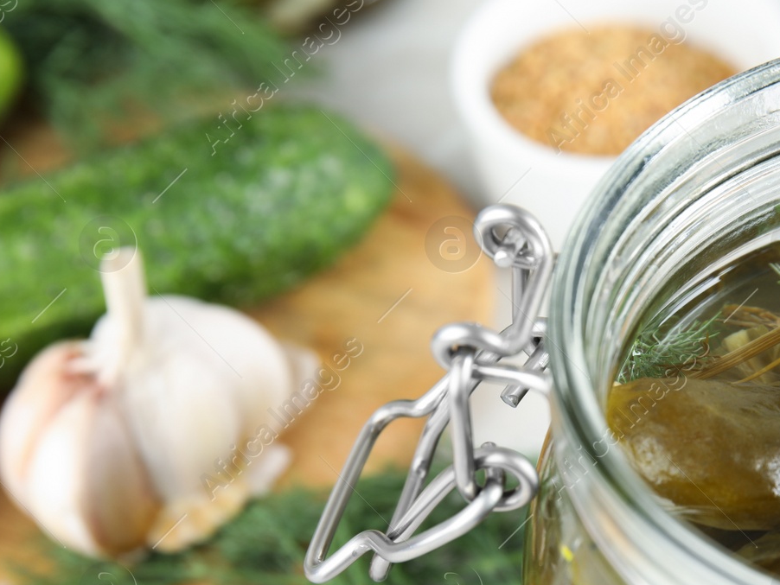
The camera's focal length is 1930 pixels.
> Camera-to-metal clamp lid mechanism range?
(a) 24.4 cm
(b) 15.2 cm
(a) 24.4 cm
